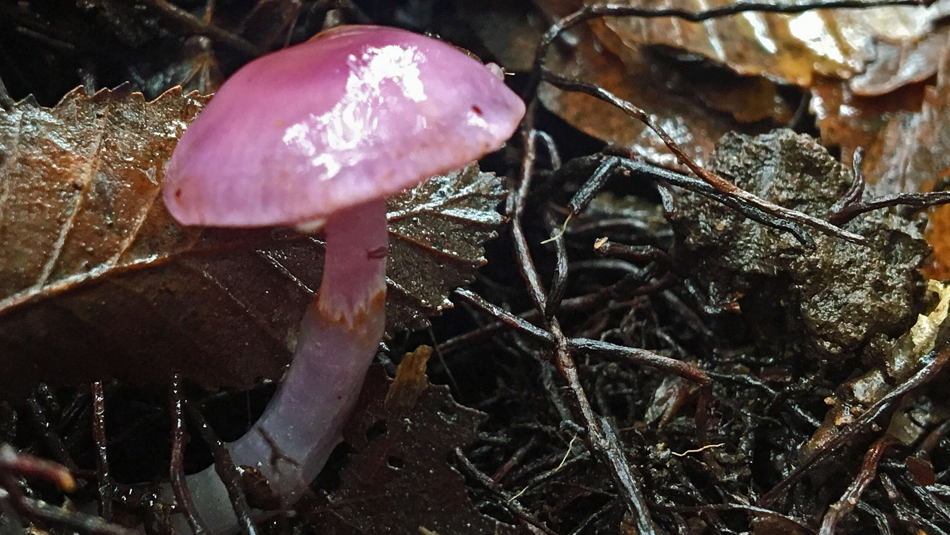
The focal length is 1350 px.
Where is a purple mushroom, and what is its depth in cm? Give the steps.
Pixel: (340, 191)
Edge pixels: (232, 529), (379, 27)
Size in pixels = sqrt((379 - 232)^2 + (529 - 27)^2) = 523 px
True size: about 4.0 cm
Depth = focal length * true size / size in pixels = 1350 * 4.0 / 523 = 10.3 cm
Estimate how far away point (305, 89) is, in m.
0.101
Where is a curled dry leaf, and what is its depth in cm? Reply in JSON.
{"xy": [105, 250], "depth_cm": 11.1}
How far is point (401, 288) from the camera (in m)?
0.123
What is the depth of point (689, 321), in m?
0.135
